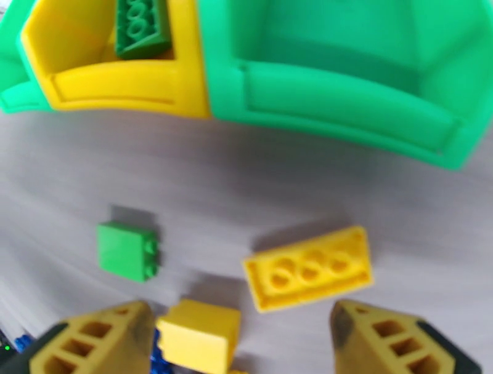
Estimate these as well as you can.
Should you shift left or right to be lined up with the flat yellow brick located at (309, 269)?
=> right
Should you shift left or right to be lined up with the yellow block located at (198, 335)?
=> left
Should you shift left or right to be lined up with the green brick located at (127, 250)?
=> left
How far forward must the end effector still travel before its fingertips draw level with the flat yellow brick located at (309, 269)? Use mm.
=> 35
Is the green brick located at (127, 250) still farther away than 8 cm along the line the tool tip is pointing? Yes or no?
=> No.
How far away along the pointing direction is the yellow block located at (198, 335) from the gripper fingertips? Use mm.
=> 11
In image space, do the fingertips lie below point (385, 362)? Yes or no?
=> No.
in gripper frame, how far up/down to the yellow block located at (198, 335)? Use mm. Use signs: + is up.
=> -38
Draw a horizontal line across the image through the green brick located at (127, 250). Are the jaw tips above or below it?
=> Below.
